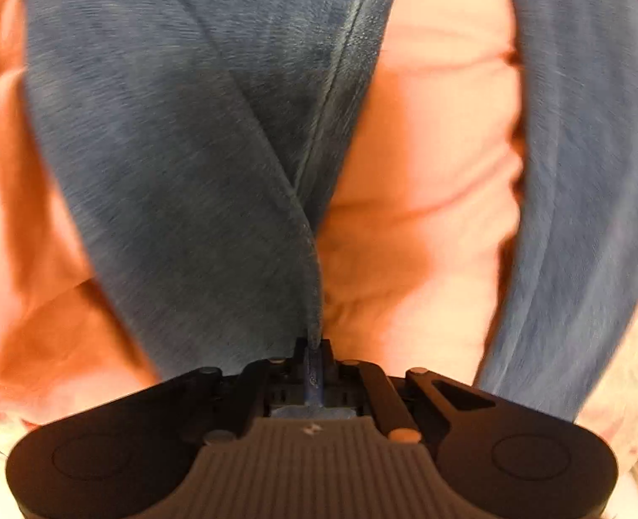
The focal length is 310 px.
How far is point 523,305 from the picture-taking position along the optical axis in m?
0.151

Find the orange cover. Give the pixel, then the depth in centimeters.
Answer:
(422, 178), 11.9 centimeters

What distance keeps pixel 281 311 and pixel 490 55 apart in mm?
149

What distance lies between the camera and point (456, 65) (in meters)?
0.106

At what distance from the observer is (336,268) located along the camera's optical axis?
0.435 feet

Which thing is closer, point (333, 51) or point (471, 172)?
point (333, 51)

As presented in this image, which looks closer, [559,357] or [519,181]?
[519,181]

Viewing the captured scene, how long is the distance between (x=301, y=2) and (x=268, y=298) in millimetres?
120

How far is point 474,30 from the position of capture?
10.0 cm

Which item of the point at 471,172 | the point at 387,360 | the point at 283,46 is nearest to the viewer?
the point at 283,46

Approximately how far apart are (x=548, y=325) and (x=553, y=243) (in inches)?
2.24

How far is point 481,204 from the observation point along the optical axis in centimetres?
12.5

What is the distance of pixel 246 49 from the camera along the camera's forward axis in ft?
0.313

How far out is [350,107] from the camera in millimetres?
107

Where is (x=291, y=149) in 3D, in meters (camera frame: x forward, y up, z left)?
(0.111, 0.040, 0.010)

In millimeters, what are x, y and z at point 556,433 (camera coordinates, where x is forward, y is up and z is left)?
(47, -37, -53)

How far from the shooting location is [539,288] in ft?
0.491

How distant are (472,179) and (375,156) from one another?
4.5 cm
